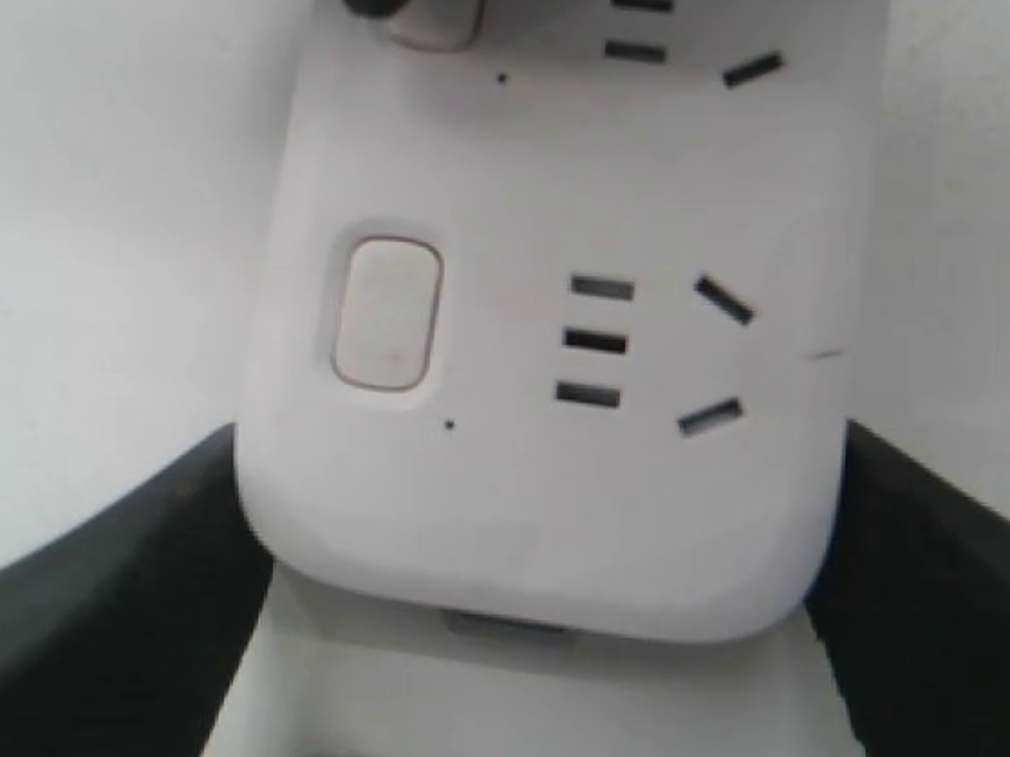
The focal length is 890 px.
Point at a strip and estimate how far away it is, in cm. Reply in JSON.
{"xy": [551, 503], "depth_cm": 9.6}
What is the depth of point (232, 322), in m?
0.133
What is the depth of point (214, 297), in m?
0.133
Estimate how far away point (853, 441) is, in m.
0.107
